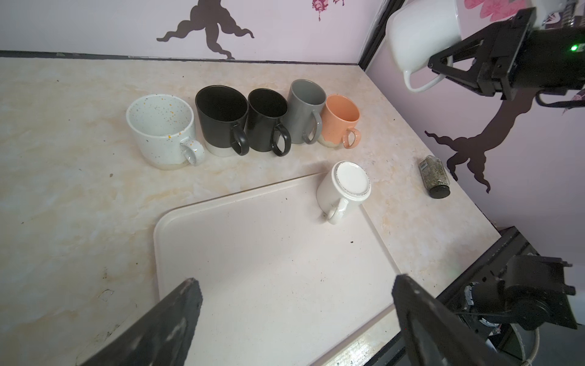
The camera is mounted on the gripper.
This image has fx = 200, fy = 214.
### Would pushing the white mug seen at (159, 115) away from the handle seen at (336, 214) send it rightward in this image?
no

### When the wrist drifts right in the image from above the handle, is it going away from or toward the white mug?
away from

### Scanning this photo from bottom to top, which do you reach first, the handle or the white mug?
the handle

